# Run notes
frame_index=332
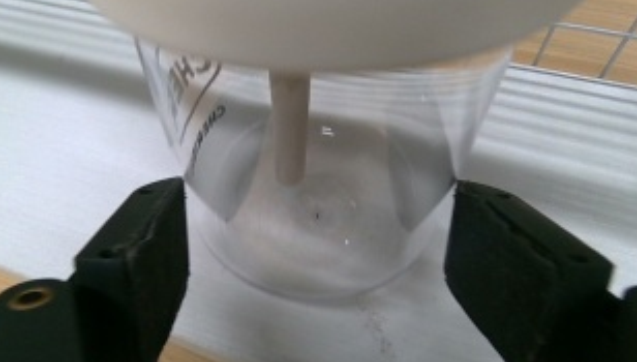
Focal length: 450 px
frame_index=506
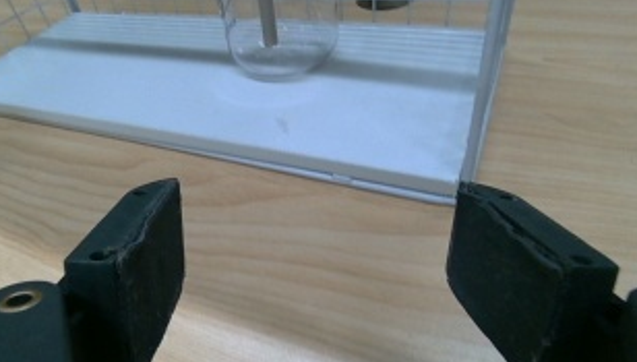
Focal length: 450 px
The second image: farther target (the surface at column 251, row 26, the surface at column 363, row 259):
the surface at column 251, row 26
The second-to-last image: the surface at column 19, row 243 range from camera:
5.3 in
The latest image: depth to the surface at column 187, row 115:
10.6 in
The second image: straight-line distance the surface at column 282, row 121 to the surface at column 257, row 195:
1.8 in
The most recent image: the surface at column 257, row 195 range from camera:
9.2 in
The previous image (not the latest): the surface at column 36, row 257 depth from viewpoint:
5.2 in
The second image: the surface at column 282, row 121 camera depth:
10.0 in
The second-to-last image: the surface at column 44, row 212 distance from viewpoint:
5.6 in
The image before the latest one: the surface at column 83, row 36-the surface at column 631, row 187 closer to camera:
the surface at column 631, row 187
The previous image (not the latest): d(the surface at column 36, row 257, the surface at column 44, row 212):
0.7 in
